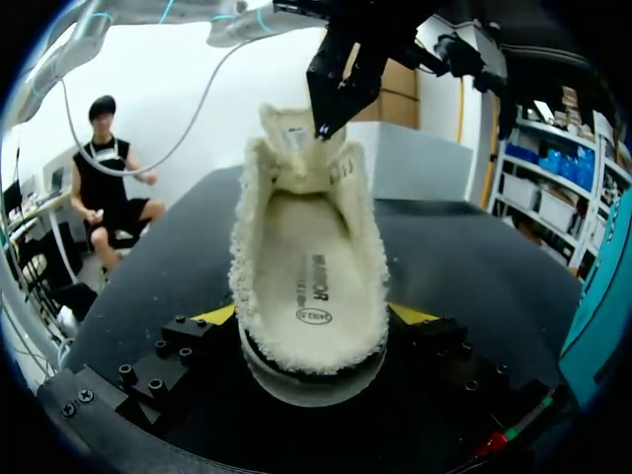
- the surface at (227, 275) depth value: 159 millimetres
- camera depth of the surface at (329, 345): 82 millimetres
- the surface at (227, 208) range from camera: 294 millimetres
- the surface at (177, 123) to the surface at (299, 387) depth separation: 1093 millimetres
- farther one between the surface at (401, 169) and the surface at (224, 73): the surface at (224, 73)
